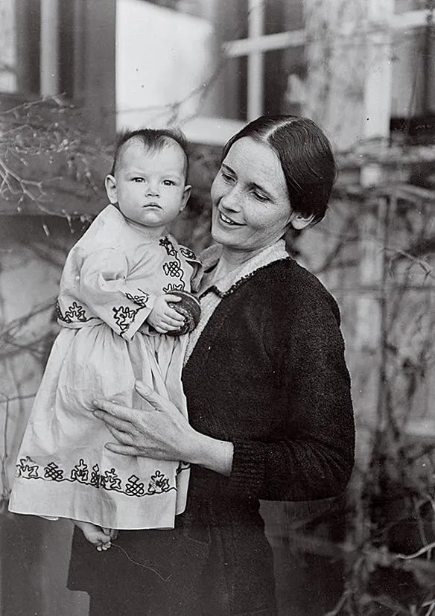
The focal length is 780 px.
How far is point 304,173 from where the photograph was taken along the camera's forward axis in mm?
1147

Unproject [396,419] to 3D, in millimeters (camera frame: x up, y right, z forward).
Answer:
(-183, 293, 1279)

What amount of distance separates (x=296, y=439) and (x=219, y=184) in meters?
0.40

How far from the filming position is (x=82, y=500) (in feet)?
3.93

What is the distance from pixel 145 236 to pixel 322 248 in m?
0.29

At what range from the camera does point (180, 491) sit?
3.89 feet

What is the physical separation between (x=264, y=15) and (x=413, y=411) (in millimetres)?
677

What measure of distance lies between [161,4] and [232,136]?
0.24 meters

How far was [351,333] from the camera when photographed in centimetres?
125

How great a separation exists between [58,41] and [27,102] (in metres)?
0.11

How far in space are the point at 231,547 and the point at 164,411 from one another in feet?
0.81

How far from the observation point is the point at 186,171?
1173 mm

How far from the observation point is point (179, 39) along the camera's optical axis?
1.23m

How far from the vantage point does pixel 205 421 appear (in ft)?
3.84

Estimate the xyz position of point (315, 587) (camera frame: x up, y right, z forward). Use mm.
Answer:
(-465, 163, 1302)

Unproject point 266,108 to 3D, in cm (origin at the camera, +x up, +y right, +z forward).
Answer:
(31, 8, 123)

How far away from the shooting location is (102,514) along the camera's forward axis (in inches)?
46.8

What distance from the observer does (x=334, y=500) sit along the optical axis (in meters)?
1.28
